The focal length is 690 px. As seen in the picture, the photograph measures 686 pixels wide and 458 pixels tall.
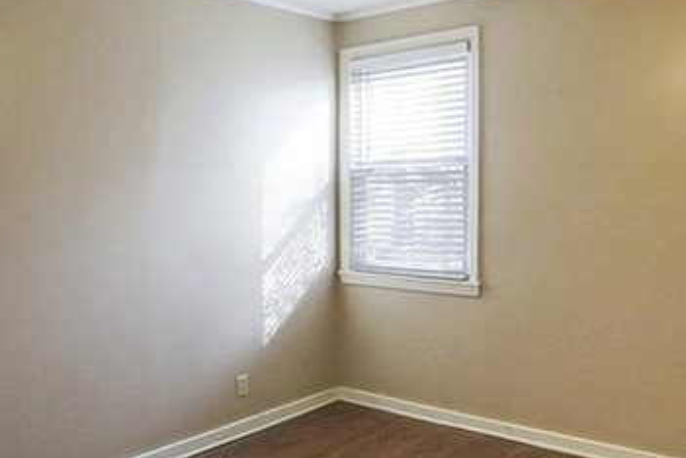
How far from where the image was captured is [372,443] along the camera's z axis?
376 cm

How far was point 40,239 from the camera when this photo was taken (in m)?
3.20

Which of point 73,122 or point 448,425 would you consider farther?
point 448,425

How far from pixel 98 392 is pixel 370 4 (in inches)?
99.6

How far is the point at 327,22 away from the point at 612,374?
2687mm

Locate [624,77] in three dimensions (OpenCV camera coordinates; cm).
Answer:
(137, -74, 317)

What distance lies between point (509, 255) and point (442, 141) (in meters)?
0.77

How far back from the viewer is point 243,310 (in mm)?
4004

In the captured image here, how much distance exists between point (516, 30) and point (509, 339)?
167 cm

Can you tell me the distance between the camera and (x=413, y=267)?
4129mm

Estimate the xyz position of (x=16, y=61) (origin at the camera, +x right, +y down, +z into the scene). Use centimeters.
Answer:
(-135, -71, 309)

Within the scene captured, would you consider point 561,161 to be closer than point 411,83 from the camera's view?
Yes

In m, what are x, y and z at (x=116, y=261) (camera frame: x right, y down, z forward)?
(-1.05, 0.14, 3.45)

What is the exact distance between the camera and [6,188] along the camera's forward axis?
3094 millimetres

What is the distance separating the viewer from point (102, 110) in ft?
11.0

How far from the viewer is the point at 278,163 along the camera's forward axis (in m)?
4.13

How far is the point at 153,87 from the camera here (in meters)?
3.53

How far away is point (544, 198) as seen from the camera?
3.51 m

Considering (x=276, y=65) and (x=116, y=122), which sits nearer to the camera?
(x=116, y=122)

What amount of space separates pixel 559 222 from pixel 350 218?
1.43m

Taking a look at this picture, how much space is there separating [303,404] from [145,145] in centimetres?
184
